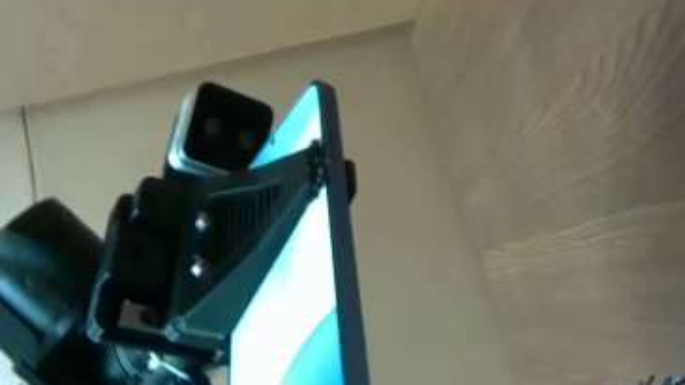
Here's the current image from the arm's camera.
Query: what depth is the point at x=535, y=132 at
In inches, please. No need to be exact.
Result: ~25 inches.
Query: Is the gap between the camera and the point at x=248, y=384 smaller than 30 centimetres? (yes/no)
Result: Yes.
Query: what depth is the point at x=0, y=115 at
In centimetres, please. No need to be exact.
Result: ~93 centimetres.
